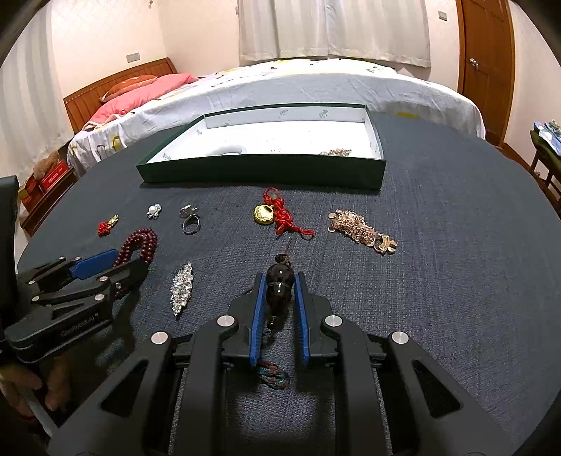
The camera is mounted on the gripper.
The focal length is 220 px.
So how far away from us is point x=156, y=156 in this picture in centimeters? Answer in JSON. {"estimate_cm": 30.1}
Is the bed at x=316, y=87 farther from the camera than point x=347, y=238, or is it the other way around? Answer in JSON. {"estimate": "bed at x=316, y=87"}
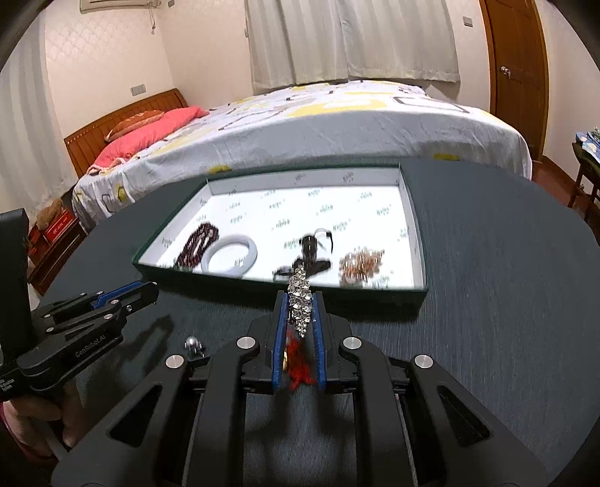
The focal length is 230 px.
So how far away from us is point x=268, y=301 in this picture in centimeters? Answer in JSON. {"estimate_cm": 20.1}
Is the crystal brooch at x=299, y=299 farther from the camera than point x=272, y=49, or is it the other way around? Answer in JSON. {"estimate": "point x=272, y=49"}
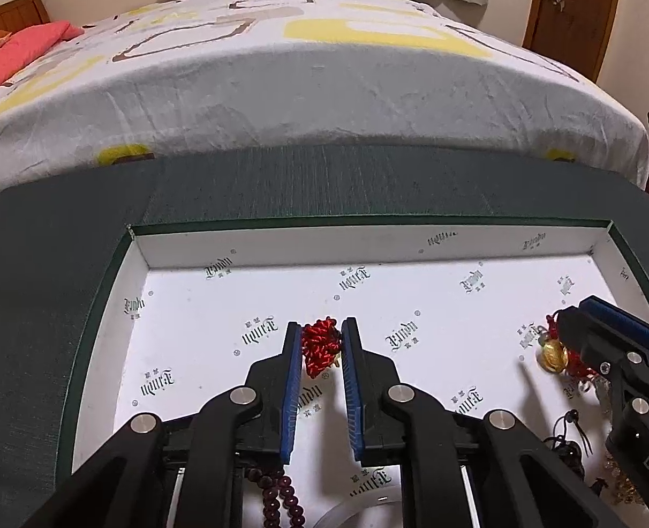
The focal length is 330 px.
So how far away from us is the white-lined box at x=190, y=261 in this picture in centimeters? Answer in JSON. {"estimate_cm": 17.9}
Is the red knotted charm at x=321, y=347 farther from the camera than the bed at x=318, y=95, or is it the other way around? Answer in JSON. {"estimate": "bed"}
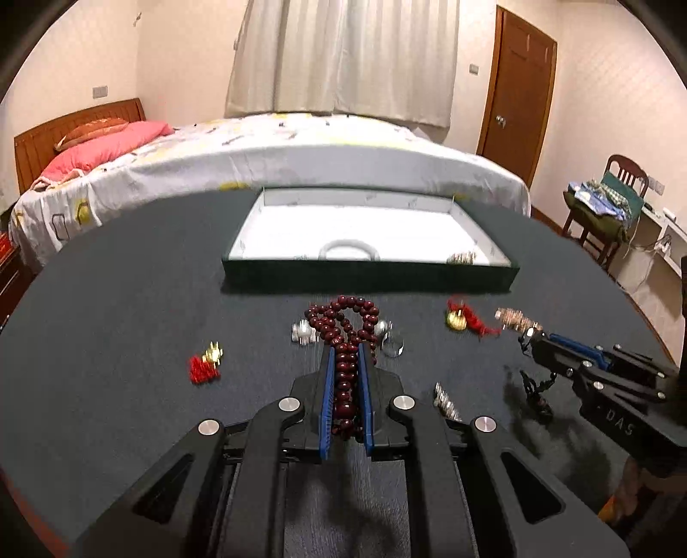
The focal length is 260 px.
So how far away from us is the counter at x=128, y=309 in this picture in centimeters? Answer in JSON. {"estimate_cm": 20.9}
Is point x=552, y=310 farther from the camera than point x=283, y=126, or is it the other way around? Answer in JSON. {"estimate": "point x=283, y=126"}
